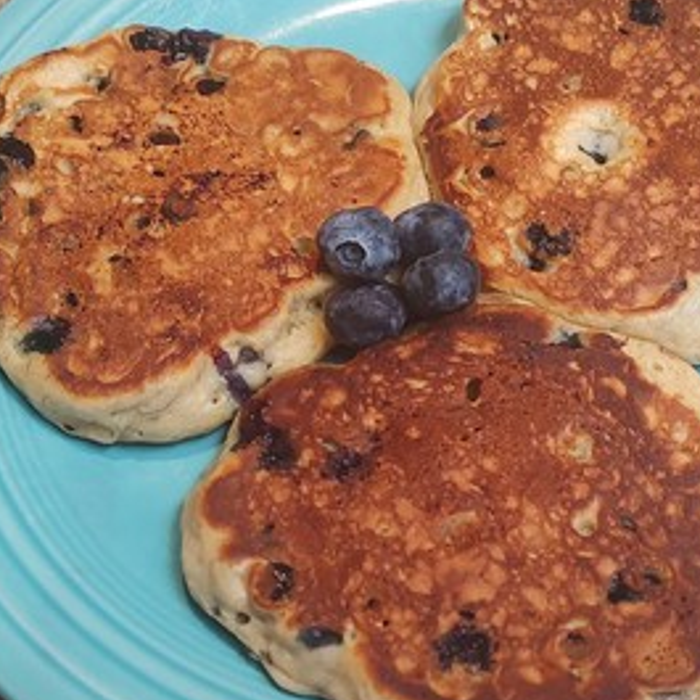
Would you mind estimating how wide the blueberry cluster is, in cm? 3.5 cm
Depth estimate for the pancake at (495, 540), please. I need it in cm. 36.5 cm
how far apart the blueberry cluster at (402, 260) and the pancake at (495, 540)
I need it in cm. 6.4 cm
